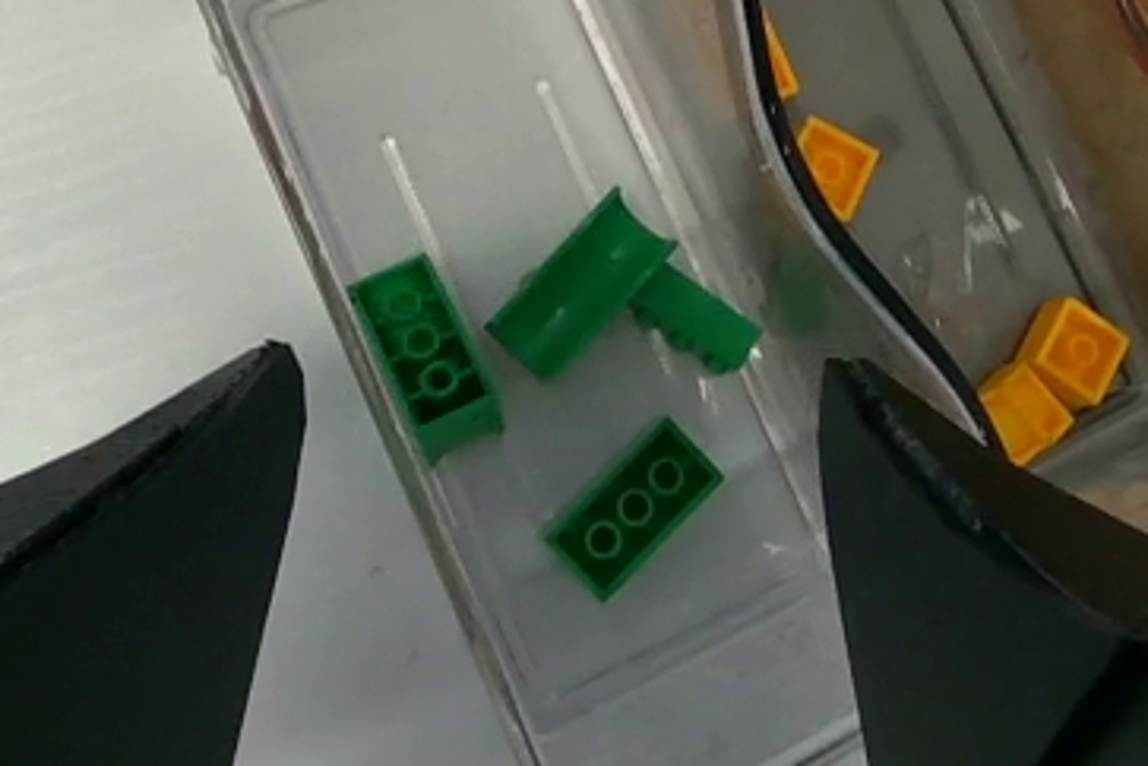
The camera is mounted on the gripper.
Viewing this image upside down (turned, not mirrored), which side of the orange-yellow brick at (1076,349) is the green lego at (403,302) on, left or right? Answer: Right
If a crop mistakenly cut the orange-yellow brick at (1076,349) out of the photo, which half was kept, left or right? Answer: Left
